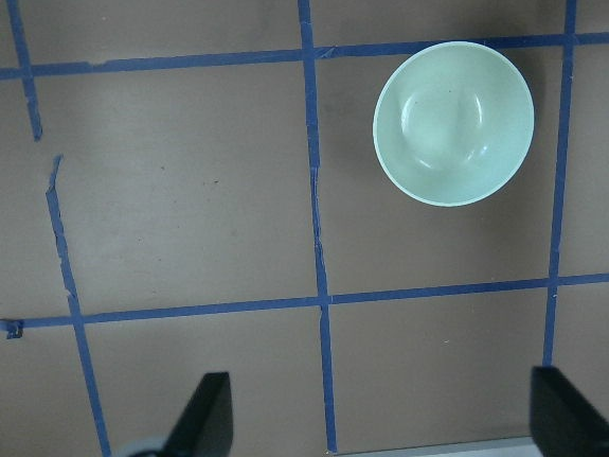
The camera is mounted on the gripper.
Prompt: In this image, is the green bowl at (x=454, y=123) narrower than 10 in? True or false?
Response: True.

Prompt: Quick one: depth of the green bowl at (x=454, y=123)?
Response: 45.6 cm.

